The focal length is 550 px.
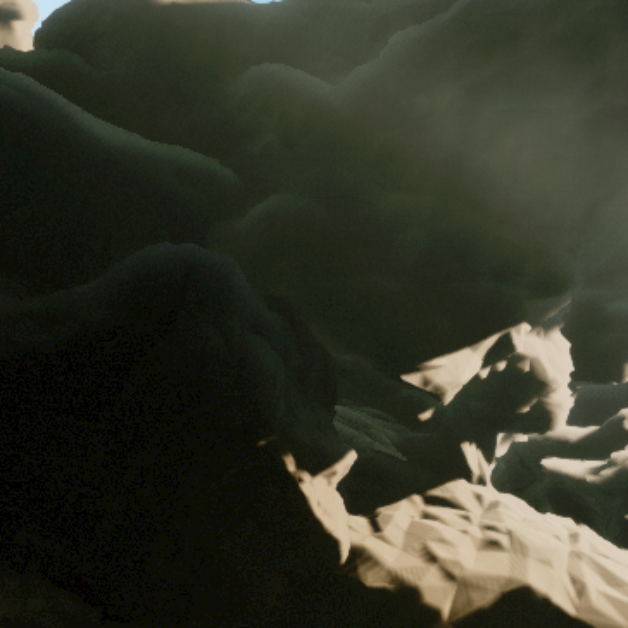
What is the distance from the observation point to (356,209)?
67.3ft

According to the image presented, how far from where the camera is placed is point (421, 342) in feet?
53.4

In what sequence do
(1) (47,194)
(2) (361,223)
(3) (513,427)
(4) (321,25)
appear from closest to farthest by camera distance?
(1) (47,194) → (2) (361,223) → (3) (513,427) → (4) (321,25)

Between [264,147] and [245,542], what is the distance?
1797 centimetres

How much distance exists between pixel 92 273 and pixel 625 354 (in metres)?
29.1

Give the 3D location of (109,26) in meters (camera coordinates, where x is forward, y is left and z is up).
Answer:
(33.77, 11.26, 16.07)

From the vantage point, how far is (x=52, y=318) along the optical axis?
13856 millimetres

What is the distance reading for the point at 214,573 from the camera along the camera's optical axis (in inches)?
575

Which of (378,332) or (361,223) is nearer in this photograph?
(378,332)

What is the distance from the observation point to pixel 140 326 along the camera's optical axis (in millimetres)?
13170

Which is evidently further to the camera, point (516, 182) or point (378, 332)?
point (516, 182)

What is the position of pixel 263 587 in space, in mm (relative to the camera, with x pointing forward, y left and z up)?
(14023, 1264, -7052)

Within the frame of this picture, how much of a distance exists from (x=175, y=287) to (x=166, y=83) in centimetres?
2119

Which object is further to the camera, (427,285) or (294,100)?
(294,100)

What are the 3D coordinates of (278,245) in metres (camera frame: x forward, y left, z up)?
(18.92, 1.09, 2.24)

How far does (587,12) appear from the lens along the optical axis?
20.7 metres

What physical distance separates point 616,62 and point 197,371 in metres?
19.4

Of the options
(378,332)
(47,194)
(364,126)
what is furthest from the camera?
(364,126)

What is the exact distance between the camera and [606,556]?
1516 cm

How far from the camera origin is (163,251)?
45.6 ft

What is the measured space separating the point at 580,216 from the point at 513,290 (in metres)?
5.73

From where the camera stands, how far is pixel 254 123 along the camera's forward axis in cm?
2718

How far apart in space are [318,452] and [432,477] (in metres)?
5.94
